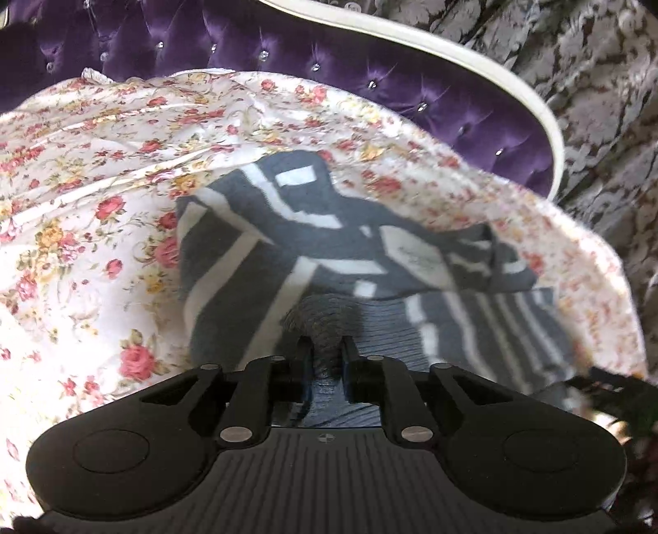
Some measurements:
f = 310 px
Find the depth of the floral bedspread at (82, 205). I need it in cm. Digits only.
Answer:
17.4
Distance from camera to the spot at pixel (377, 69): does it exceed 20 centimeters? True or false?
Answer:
true
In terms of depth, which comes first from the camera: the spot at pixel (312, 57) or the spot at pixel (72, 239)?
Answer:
spot at pixel (72, 239)
